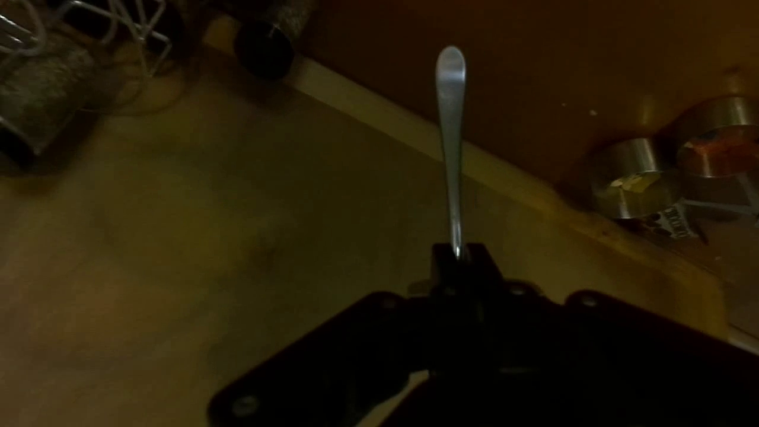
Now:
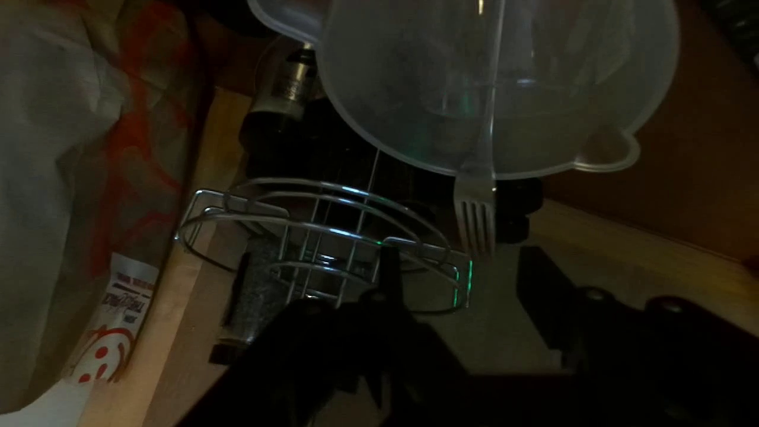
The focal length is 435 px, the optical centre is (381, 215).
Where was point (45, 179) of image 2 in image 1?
out of view
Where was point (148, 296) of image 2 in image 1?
out of view
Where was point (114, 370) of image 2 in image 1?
out of view
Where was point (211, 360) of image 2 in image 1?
out of view
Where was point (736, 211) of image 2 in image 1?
[529, 102]
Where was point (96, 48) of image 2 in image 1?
out of view
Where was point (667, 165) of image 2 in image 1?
[452, 26]
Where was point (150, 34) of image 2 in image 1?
out of view
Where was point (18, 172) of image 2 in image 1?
out of view
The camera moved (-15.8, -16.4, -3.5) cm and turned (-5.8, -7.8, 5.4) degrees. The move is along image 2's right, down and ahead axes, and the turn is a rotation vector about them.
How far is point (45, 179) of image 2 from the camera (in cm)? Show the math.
Same point in image 1: out of view, so can't triangulate
Depth by eye ≈ 22.5 cm
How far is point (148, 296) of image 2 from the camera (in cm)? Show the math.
Same point in image 1: out of view, so can't triangulate
Depth by eye ≈ 31.9 cm
